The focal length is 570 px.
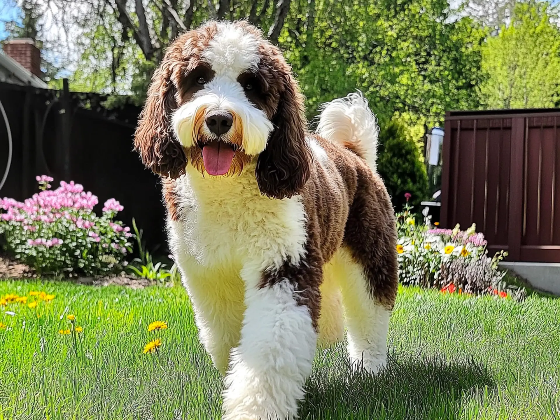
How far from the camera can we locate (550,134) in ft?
27.7

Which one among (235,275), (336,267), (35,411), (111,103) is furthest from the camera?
(111,103)

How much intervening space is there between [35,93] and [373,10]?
354 inches

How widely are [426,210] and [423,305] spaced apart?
3876 millimetres

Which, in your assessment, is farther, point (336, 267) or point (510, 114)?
point (510, 114)

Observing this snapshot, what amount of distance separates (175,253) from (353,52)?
12.7 meters

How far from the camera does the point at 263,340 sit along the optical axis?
2.24 m

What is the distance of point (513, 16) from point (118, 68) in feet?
45.2

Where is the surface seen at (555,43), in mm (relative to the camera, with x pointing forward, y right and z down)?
(18422, 8913, -5380)

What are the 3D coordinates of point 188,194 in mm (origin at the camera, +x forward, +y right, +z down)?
(2602, -418, -71)

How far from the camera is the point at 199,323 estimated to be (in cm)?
288

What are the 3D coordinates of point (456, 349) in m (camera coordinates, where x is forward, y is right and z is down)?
(3.45, 1.07, 0.85)

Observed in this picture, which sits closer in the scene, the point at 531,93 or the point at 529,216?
the point at 529,216

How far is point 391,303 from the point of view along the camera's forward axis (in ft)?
11.1

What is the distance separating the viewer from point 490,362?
311cm

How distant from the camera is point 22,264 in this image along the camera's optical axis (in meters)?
7.42

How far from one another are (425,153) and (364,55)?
4.26 meters

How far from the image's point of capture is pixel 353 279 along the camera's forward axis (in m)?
3.32

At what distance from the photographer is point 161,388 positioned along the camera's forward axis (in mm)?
2500

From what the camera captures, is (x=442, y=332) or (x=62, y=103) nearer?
(x=442, y=332)

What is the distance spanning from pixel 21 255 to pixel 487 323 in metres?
5.60

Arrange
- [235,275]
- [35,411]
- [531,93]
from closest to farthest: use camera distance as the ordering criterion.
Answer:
[35,411], [235,275], [531,93]

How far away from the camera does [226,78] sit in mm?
2348
